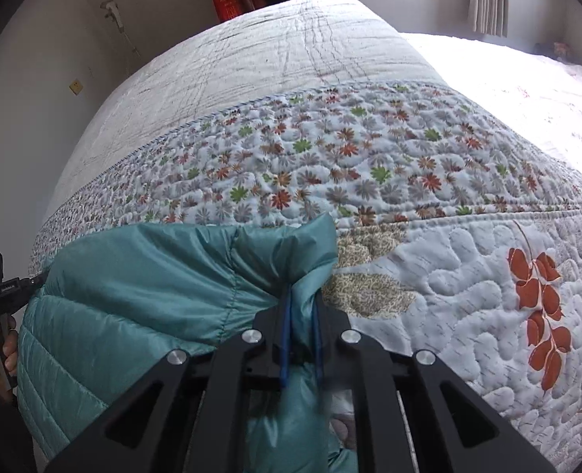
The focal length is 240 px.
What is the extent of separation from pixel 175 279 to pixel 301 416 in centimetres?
11.1

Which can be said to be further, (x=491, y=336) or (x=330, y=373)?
(x=491, y=336)

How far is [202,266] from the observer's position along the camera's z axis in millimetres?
143

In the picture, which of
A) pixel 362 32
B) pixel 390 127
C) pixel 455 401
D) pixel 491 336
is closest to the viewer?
pixel 455 401

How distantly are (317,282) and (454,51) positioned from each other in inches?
14.77

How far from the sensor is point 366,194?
5.64 inches

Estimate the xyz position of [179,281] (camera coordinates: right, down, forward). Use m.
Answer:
(-0.071, 0.029, 0.140)

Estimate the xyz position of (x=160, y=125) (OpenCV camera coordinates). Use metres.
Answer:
(-0.193, -0.161, 0.289)

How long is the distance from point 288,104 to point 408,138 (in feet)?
0.382

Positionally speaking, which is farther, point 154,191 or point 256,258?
point 154,191

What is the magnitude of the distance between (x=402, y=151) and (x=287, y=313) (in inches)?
5.18

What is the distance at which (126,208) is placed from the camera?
22.6 centimetres

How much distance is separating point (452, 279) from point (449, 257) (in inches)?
0.49

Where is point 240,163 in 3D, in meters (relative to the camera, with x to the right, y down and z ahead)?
(-0.042, -0.059, 0.187)

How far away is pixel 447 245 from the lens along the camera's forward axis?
0.380ft

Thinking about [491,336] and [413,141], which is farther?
[413,141]

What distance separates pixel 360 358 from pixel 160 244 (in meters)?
0.152

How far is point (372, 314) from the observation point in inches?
4.55

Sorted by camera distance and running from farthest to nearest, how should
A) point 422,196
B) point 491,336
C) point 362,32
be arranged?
point 362,32 → point 422,196 → point 491,336

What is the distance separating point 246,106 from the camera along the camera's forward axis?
0.225 metres

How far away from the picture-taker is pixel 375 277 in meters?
0.122

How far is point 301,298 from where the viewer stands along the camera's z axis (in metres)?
0.105

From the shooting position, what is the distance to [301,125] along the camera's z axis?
0.606 ft
